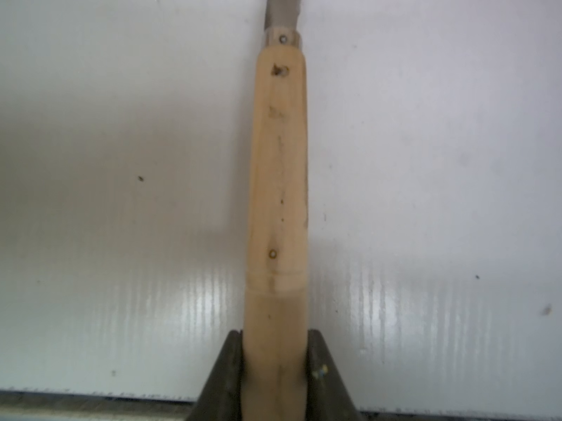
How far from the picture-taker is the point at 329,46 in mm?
112

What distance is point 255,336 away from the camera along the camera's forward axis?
0.228ft

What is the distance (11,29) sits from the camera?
0.368 feet

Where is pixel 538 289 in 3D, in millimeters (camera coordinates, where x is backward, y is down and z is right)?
(-114, 35, 120)

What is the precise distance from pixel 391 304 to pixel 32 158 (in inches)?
7.38

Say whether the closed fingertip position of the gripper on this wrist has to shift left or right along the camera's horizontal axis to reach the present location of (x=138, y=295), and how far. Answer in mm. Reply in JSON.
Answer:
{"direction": "left", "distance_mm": 67}

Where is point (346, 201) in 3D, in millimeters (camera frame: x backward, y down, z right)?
(-113, -4, 31)

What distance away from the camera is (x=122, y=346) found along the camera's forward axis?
11.3 cm

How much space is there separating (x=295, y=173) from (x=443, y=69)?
9.1cm

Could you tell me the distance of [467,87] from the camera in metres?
0.112

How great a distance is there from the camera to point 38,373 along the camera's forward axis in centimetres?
11.2

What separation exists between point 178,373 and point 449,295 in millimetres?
134

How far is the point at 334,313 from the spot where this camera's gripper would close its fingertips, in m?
0.034

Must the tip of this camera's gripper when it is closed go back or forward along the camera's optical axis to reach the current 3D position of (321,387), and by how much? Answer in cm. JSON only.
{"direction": "back", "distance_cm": 3.6}

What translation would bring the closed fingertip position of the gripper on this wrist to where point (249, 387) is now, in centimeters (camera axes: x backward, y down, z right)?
(2.8, -0.3, -0.6)

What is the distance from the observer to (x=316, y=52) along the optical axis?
11.2 cm

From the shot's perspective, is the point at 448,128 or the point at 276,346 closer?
the point at 276,346

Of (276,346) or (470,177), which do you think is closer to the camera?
(276,346)

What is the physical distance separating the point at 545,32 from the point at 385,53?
0.073 m

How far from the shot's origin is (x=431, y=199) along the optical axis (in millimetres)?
113

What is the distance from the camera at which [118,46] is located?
112mm

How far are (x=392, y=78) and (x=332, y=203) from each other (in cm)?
6.2

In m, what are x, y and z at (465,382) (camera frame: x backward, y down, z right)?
(-0.115, 0.077, 0.087)

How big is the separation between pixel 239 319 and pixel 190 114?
9.6cm
